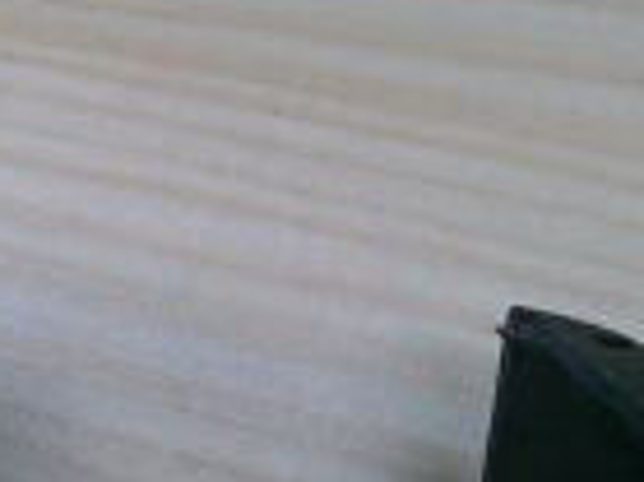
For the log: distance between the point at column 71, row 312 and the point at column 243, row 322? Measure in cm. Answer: Around 2.0 cm, point to point.
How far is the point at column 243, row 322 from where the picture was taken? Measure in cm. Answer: Approximately 11.8 cm.
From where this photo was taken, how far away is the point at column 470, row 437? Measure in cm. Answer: 11.5 cm or so.
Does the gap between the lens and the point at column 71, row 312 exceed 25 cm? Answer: nope
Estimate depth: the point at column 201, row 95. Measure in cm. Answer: 13.7 cm from the camera.
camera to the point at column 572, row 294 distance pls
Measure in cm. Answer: The point at column 572, row 294 sits about 12.8 cm away.
